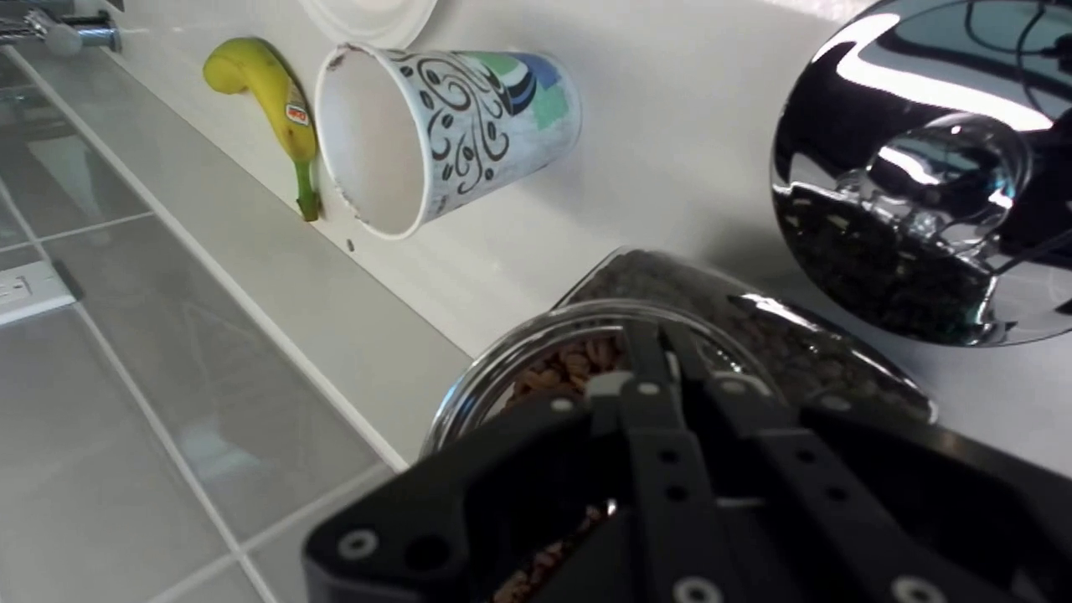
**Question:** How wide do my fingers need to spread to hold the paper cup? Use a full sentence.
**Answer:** Side to side, the width of the paper cup is about 73 mm.

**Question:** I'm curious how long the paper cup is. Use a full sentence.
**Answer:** At full length, the paper cup measures close to 126 mm.

